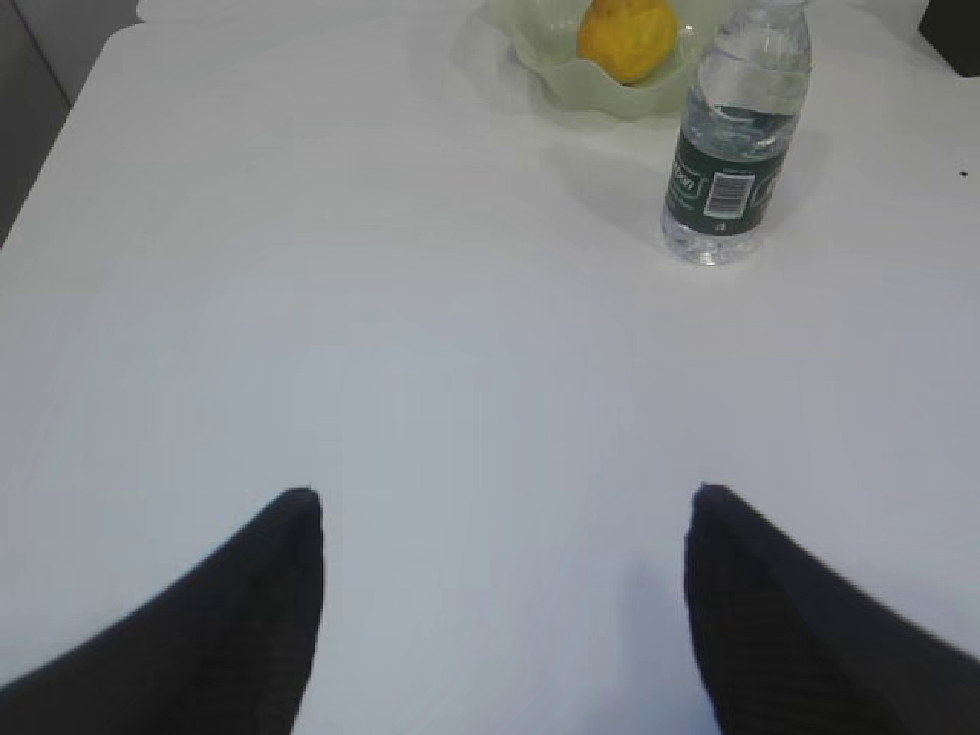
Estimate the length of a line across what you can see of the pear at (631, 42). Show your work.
True span ≈ 7.2 cm
Opposite edges: (578, 42), (676, 42)
Span in pixels = 676 - 578 = 98 px
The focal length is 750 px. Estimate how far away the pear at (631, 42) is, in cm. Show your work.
Distance from the camera = focal length · true span / span in pixels = 750 · 7.2 / 98 = 55.1 cm
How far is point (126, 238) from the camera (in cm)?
48.5
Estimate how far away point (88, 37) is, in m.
0.811
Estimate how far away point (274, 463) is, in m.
0.380
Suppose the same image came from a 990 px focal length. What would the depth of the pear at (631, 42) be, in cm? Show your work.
Distance from the camera = focal length · true span / span in pixels = 990 · 7.2 / 98 = 72.7 cm
